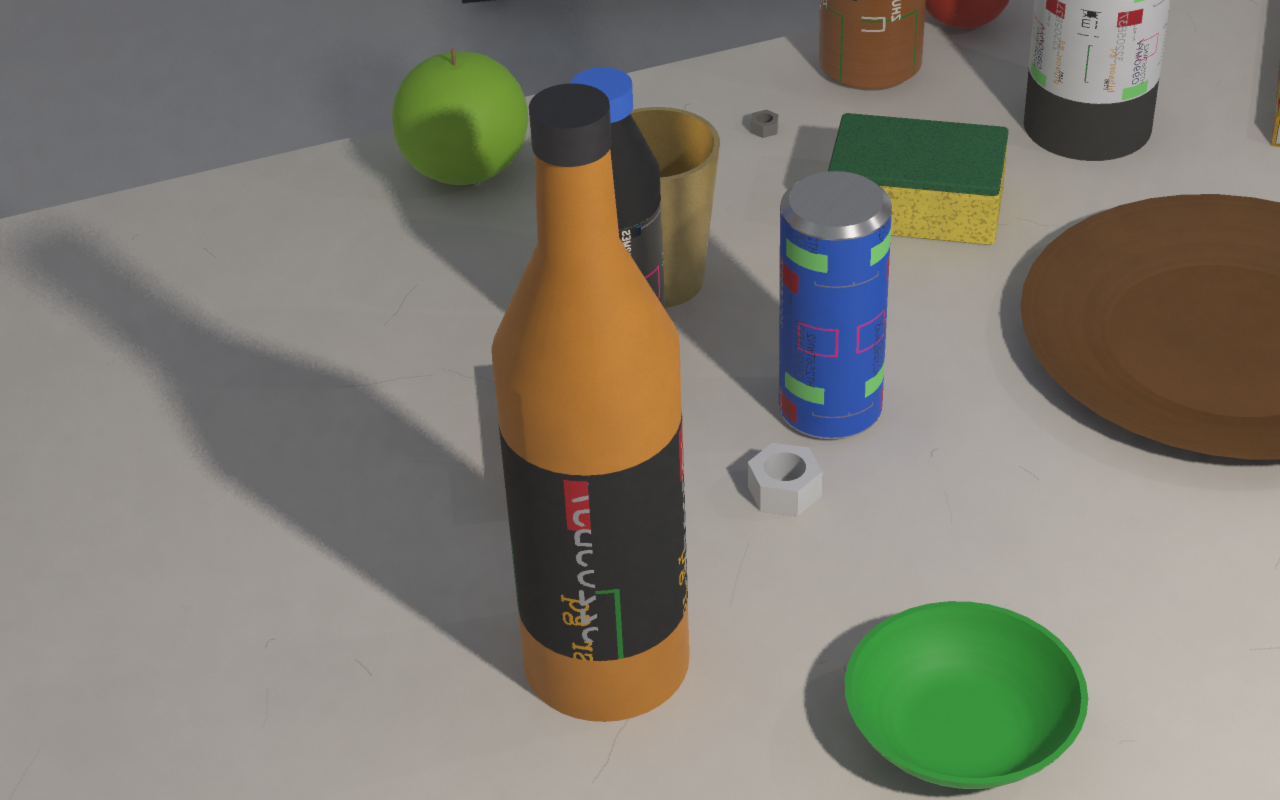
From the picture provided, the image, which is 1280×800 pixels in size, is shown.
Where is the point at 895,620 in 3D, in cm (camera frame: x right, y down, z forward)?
(11.4, 9.8, 98.1)

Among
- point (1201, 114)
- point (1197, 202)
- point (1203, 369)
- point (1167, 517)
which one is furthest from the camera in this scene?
point (1201, 114)

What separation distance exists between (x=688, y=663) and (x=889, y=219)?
9.06 inches

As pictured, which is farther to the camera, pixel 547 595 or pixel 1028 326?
pixel 1028 326

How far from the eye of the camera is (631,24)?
3.17 m

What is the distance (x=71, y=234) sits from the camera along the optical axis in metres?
1.27

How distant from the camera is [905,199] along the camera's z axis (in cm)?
122.1

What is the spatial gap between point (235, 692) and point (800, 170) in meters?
0.48

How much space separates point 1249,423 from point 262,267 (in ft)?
1.78

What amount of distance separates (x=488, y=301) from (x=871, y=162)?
22.7cm

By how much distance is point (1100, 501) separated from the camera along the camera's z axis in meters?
1.07

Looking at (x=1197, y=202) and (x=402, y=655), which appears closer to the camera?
(x=402, y=655)

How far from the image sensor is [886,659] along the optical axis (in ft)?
3.21

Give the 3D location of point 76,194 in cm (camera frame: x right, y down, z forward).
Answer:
(-74.5, -27.2, 290.4)

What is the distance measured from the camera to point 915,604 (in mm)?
1026

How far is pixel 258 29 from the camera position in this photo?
10.506 feet

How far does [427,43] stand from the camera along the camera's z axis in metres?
3.16
